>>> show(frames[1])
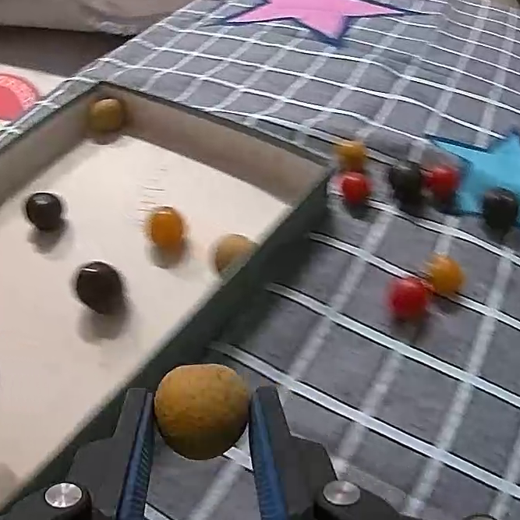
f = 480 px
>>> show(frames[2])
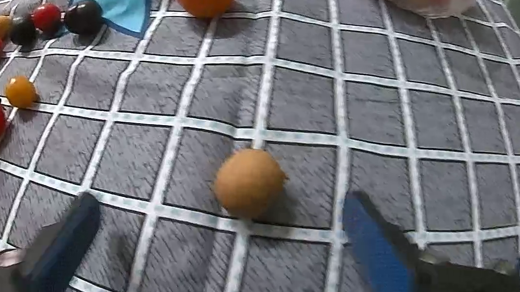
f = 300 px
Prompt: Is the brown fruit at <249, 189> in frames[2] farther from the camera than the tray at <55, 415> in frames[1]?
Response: No.

